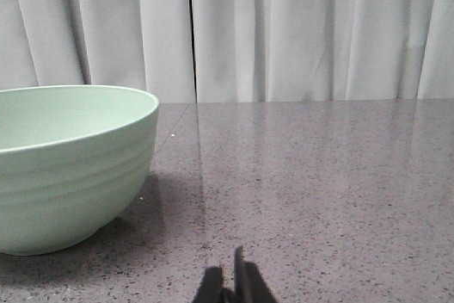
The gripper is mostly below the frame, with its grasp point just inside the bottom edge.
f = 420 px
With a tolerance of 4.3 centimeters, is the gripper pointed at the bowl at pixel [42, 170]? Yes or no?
No.
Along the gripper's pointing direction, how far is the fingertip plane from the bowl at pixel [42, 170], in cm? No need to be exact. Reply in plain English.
Along the tool axis, the bowl at pixel [42, 170] sits beyond the tool tip by 12 centimeters.
